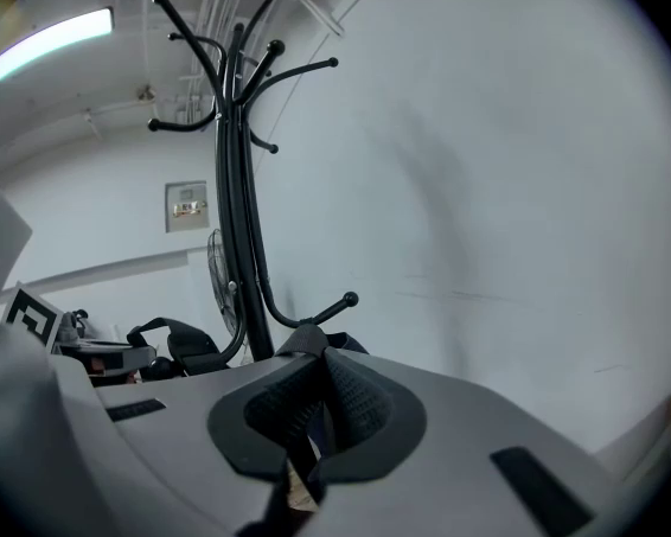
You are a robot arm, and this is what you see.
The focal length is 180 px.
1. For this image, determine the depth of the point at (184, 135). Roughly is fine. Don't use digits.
One hundred fifty-eight centimetres
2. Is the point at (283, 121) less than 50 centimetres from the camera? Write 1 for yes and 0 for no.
0
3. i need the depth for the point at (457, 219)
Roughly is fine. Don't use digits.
Thirty-seven centimetres
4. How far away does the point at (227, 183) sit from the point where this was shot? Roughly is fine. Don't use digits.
Twenty centimetres
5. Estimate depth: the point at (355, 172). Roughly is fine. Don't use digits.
Sixty centimetres
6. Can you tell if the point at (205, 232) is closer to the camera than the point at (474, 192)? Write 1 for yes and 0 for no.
0
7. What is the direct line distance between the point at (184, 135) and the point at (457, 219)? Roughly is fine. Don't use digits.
Three hundred twelve centimetres
